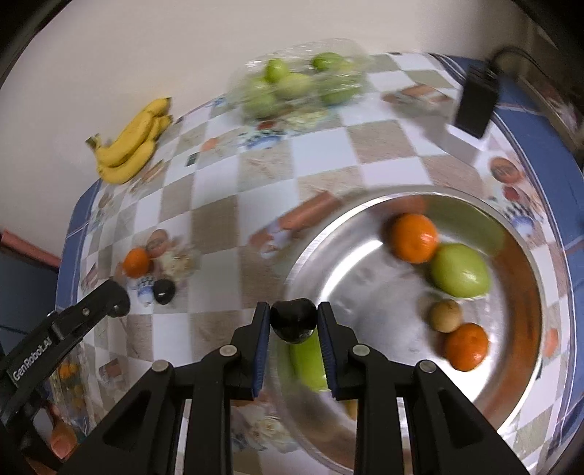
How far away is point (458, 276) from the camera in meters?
0.122

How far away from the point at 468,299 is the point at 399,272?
2.72 inches

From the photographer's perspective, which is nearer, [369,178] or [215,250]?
[369,178]

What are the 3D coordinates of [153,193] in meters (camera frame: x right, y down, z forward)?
(-0.218, -0.092, 0.297)

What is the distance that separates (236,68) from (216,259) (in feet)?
1.126

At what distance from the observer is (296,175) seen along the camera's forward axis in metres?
0.222

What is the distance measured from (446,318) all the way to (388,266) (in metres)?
0.064

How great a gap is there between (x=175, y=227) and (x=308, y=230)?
0.561 feet

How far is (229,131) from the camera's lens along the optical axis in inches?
11.13

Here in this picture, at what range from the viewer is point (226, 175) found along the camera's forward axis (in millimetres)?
252

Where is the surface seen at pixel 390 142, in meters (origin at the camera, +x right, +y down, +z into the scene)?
(0.106, -0.116, 0.203)

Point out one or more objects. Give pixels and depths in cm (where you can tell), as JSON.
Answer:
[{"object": "green fruit", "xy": [308, 360], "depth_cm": 14.0}, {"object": "black box", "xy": [476, 104]}, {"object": "metal bowl", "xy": [525, 369]}, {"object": "small brown fruit", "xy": [445, 315], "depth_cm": 12.6}]

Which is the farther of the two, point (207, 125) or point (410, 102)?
point (207, 125)

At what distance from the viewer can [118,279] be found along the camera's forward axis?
0.899 feet

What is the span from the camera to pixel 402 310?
0.515 ft

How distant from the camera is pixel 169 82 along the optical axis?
284 mm

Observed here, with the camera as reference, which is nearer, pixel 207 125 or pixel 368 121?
pixel 368 121

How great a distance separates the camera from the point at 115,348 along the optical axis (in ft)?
0.789
